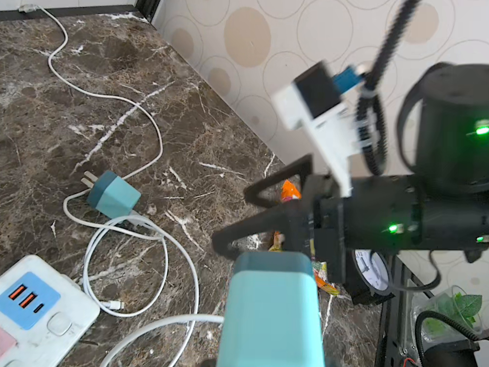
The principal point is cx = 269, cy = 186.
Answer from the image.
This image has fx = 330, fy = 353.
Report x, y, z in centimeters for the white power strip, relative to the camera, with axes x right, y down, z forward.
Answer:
-16.9, 9.9, 27.7
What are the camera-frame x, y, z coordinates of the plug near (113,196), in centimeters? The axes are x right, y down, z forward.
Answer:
-16.5, 0.7, 35.1
